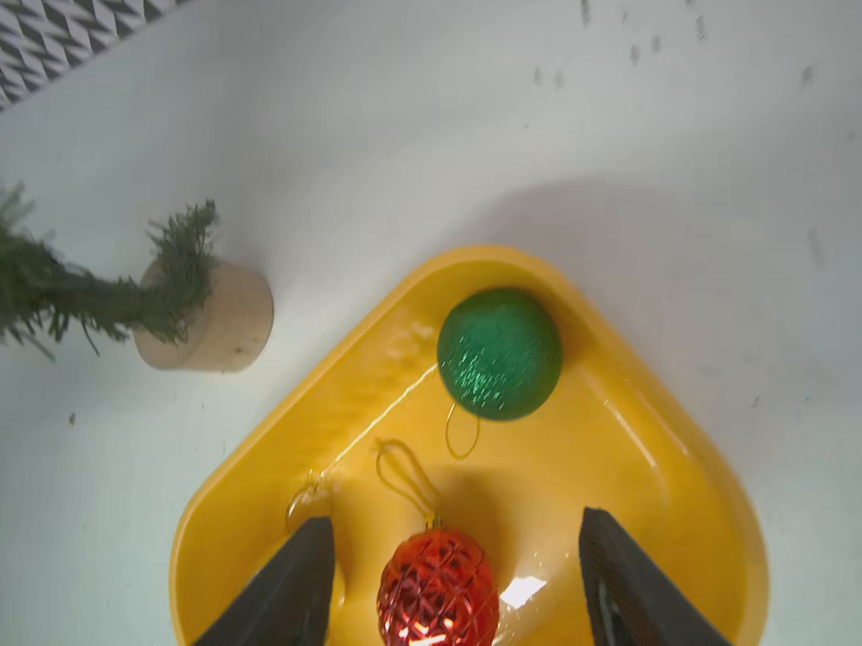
### How far away along the pointing direction is the yellow tray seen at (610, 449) from the gripper fingertips, in cm?
~7.5 cm

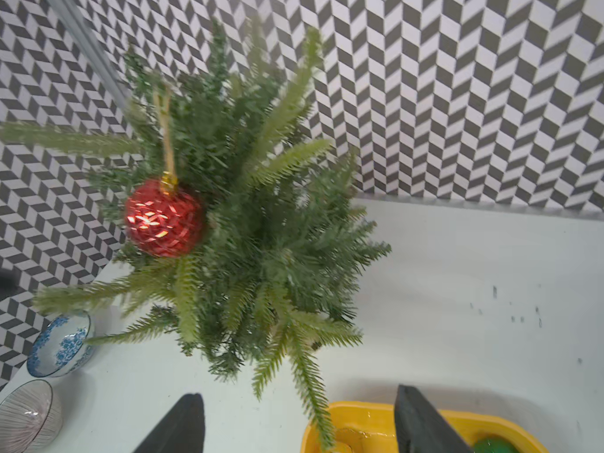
### How far away along the pointing direction is the yellow tray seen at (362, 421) from the gripper fingertips, in cm?
~17.1 cm

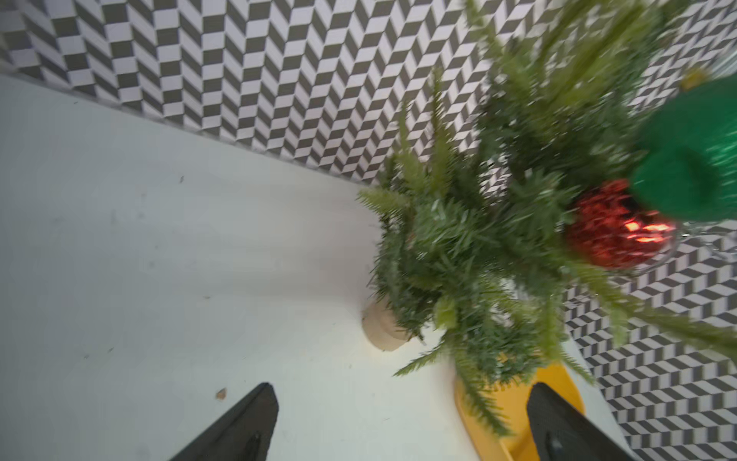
### How far away along the pointing direction is the green bauble from the gripper fingertips, in cm?
~5.2 cm

